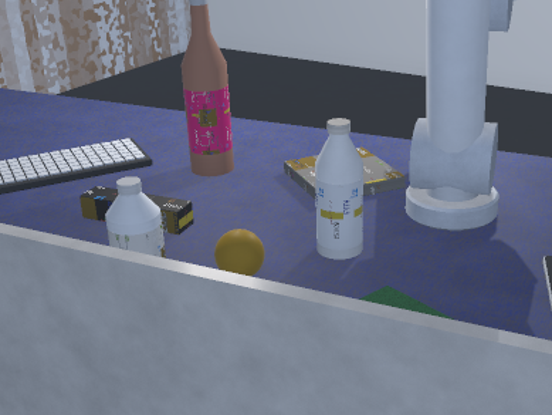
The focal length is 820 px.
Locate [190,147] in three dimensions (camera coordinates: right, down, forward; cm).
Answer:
(-14.7, -10.4, 142.5)

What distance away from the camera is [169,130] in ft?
5.462

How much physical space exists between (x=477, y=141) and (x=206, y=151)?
0.475 metres

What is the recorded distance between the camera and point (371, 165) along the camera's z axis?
138.6 cm

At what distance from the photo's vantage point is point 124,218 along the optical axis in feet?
3.362

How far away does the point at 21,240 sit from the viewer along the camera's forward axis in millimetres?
910

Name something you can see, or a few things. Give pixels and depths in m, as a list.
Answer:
- bottle [339, 193]: 1.088 m
- keyboard [19, 174]: 1.429 m
- ball [239, 252]: 1.050 m

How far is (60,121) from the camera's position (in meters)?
1.744

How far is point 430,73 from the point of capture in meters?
1.115

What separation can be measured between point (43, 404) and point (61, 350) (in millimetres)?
106

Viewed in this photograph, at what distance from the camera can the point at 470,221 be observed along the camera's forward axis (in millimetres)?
1185

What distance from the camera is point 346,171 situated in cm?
107.6

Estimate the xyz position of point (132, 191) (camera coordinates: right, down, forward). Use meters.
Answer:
(-0.179, -0.020, 1.027)
